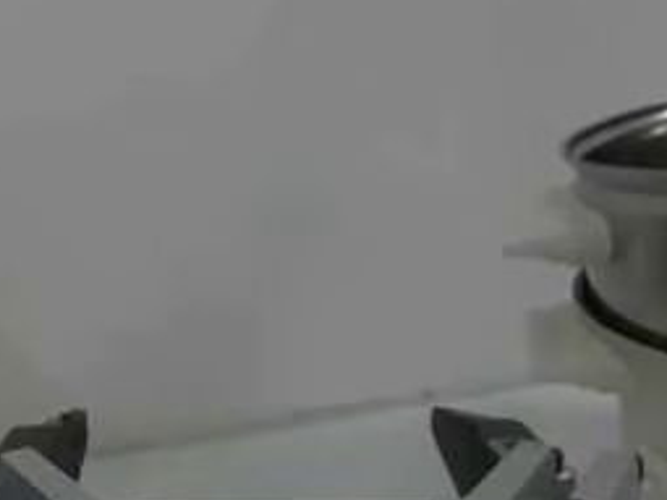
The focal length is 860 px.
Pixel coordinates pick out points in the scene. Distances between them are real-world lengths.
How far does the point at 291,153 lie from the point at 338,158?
0.037 metres

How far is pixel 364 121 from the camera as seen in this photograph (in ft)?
2.183

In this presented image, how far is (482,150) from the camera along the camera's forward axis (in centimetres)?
67.3

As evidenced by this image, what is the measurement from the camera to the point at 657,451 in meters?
0.393

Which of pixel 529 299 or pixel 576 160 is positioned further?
pixel 529 299

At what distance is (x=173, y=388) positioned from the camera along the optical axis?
706 millimetres

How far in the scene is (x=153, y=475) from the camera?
0.646 m

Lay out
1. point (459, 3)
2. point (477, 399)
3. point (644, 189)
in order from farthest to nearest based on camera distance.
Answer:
point (477, 399) → point (459, 3) → point (644, 189)

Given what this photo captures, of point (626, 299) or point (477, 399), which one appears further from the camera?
point (477, 399)

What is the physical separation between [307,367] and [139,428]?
15.0 cm

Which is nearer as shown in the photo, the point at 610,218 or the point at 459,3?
the point at 610,218

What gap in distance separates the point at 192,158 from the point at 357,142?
12.9 cm

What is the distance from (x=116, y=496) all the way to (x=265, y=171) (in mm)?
269

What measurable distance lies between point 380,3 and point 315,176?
5.45 inches

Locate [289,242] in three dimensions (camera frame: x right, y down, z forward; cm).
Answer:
(-3.7, -0.6, 68.3)

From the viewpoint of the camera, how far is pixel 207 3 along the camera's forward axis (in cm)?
64.4

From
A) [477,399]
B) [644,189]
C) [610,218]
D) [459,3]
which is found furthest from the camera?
[477,399]

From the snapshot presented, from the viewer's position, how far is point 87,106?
0.657 m

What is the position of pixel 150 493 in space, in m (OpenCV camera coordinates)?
(-0.134, 0.177, 0.619)

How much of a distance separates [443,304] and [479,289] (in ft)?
0.101

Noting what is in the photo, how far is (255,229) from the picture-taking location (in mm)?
681

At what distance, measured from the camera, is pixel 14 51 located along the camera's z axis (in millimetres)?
647

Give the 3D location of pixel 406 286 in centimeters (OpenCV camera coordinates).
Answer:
(5.5, 2.8, 69.3)
